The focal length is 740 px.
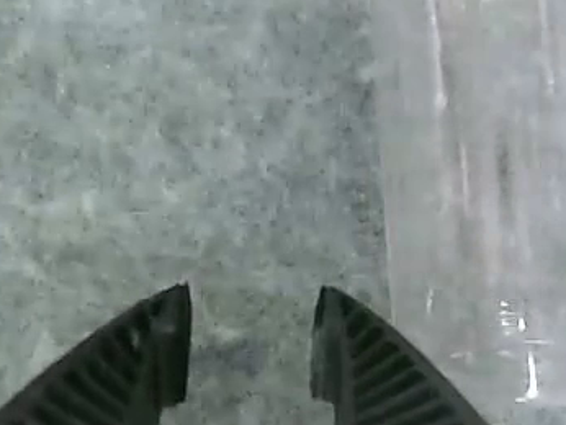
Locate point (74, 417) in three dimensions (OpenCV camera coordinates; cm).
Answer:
(-2.7, 2.7, 9.7)

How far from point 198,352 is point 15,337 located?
1.26 inches

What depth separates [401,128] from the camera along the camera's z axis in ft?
0.478

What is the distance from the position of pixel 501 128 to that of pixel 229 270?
63 millimetres

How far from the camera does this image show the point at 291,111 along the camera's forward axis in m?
0.140

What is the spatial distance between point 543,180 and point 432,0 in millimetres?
44

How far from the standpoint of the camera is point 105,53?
0.132m

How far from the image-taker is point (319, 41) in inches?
5.57

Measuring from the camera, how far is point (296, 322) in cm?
13.9

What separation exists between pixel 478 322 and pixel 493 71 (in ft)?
0.167

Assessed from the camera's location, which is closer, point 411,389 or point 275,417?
point 411,389

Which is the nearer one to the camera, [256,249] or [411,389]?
[411,389]

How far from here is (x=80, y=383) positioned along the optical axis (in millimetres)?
104

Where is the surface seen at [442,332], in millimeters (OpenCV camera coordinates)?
(32, 24, 148)

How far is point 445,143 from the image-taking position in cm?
14.8

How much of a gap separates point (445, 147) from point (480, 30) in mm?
25

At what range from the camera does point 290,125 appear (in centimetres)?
14.0

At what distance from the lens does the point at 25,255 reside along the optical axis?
0.128 metres

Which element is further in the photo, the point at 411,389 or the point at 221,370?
the point at 221,370

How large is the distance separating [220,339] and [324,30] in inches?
2.44

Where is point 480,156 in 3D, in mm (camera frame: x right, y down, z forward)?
(40, -11, 150)
